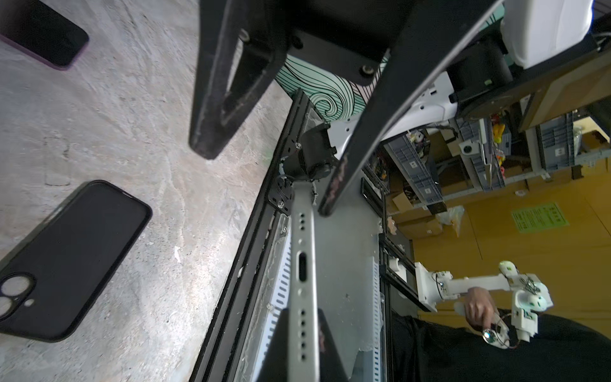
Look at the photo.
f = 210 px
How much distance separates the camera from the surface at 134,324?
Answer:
roughly 9.5 in
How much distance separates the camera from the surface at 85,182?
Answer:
roughly 9.8 in
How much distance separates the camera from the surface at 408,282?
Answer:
roughly 33.4 in
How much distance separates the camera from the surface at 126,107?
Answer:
roughly 12.0 in
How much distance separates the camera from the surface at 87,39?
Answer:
roughly 11.4 in
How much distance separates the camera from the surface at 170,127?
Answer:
roughly 13.5 in
